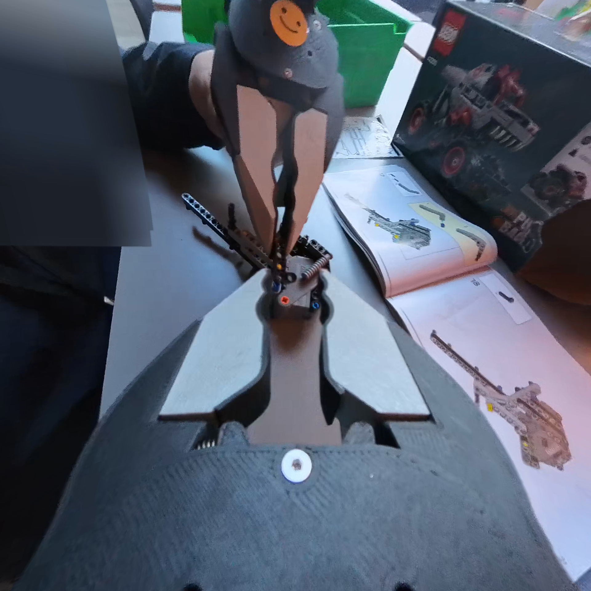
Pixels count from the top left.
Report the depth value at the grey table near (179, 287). From the lens, the grey table near (179, 287) is about 22.2 centimetres away.
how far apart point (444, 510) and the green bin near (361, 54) The direct distance between point (444, 510) and the green bin near (361, 54) works out to 49.3 centimetres.
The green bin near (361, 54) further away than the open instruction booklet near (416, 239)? Yep
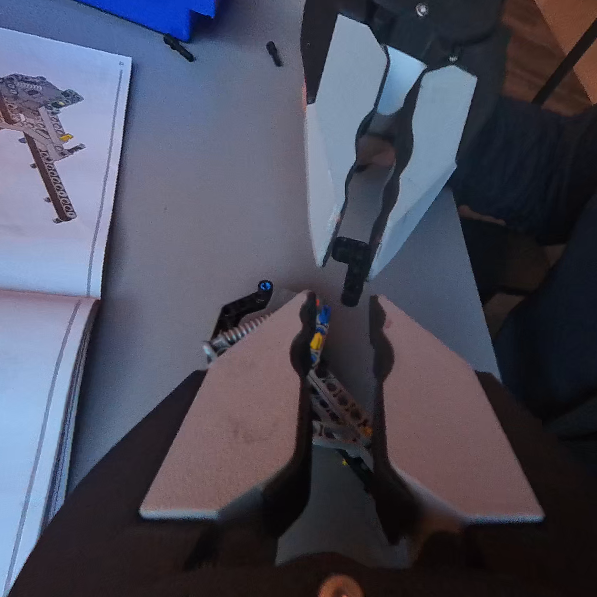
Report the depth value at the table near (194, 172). From the lens, the table near (194, 172) is about 26.0 centimetres away.
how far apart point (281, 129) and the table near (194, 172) The direct distance between point (281, 129) and the table near (194, 172) works out to 8.7 centimetres.
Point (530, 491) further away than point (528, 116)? Nope
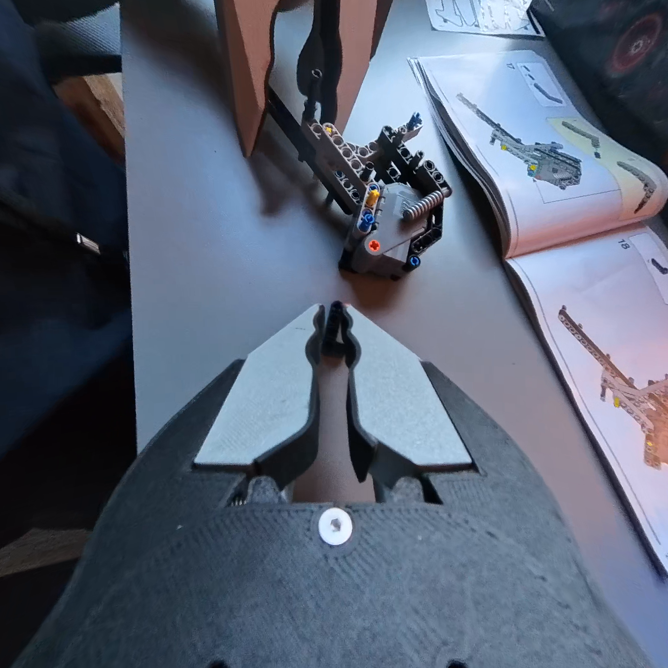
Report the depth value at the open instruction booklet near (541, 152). From the lens, the open instruction booklet near (541, 152) is about 20.3 centimetres away.
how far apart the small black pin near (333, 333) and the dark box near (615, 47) The direct distance between the small black pin near (333, 333) and the dark box near (615, 47) works out to 32.1 centimetres.
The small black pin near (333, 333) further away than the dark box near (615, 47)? Nope
